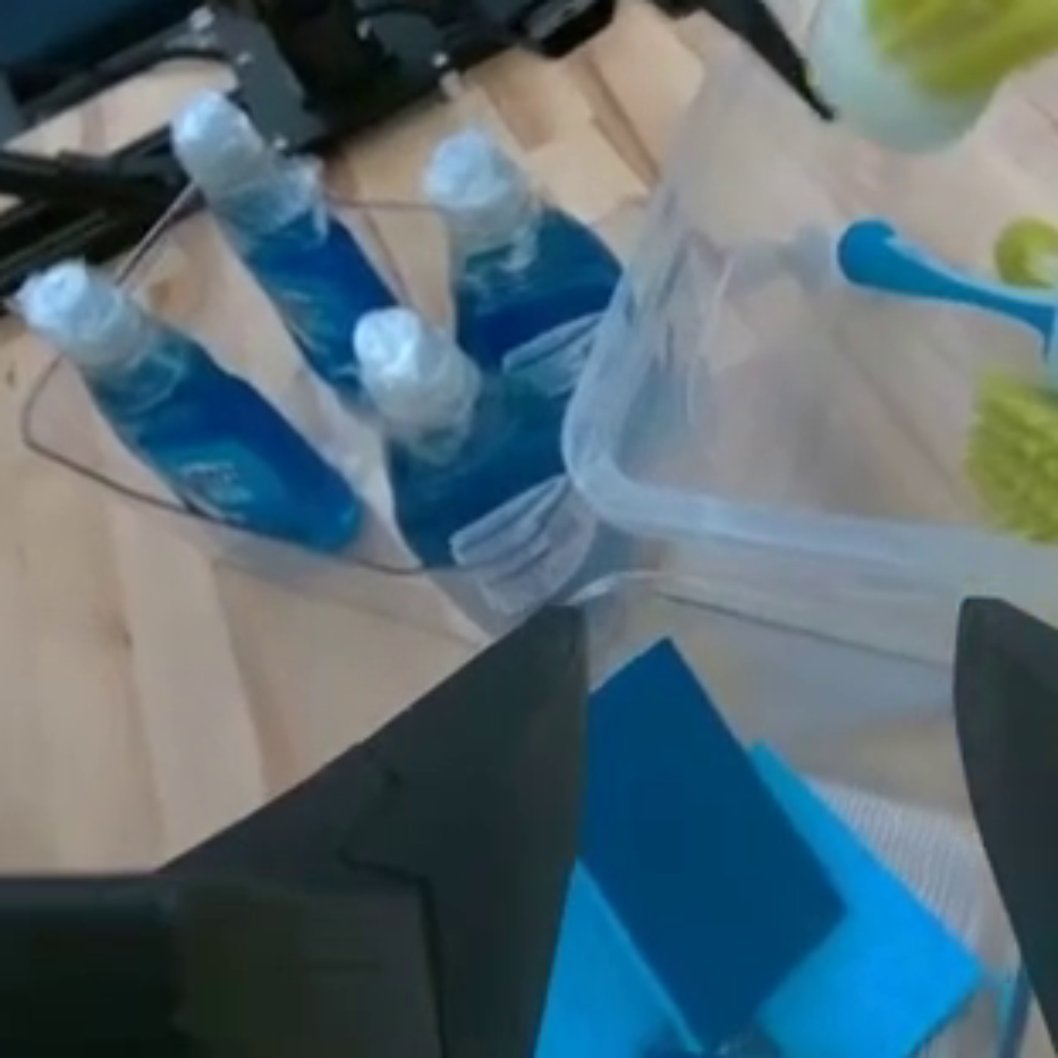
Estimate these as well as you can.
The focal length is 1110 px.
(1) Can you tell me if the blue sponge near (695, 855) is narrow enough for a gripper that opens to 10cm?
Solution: yes
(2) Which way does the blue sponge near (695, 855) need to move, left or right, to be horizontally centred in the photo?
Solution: left
